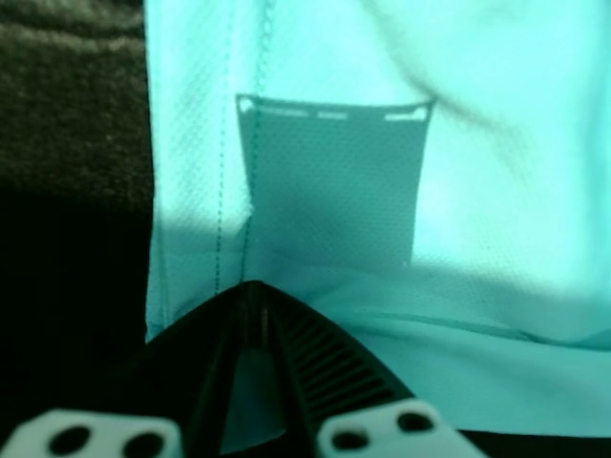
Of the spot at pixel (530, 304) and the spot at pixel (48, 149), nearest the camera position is the spot at pixel (48, 149).
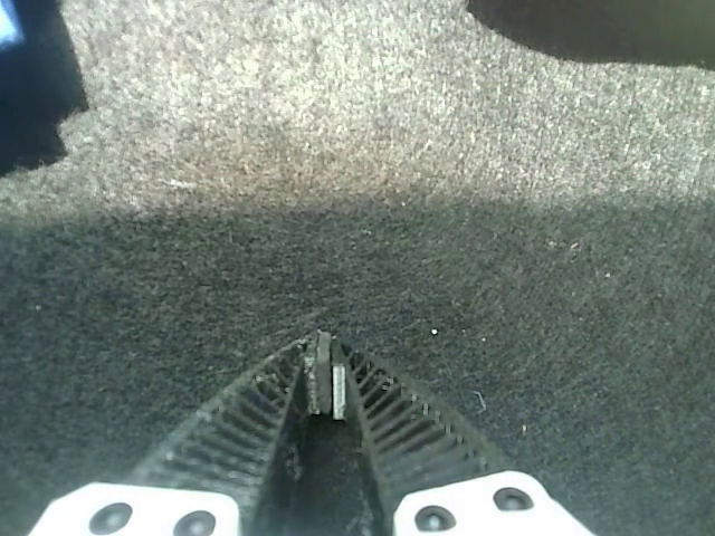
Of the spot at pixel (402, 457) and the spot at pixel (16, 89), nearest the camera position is the spot at pixel (402, 457).
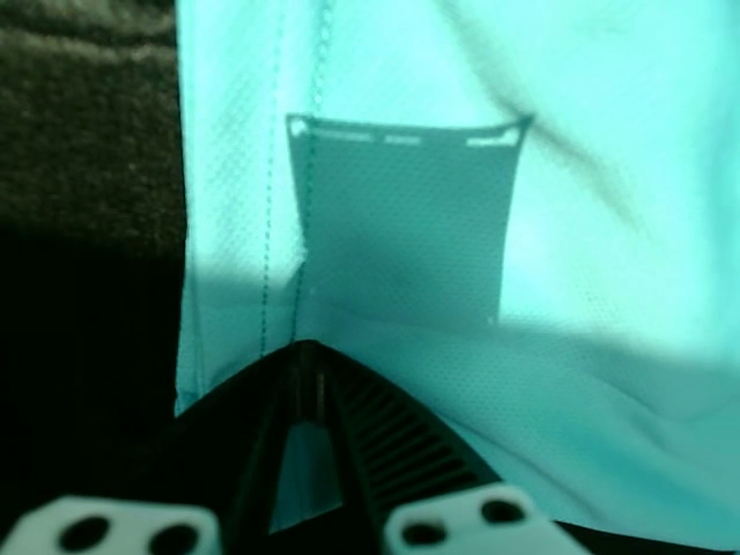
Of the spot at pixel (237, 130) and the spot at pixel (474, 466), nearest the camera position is the spot at pixel (474, 466).
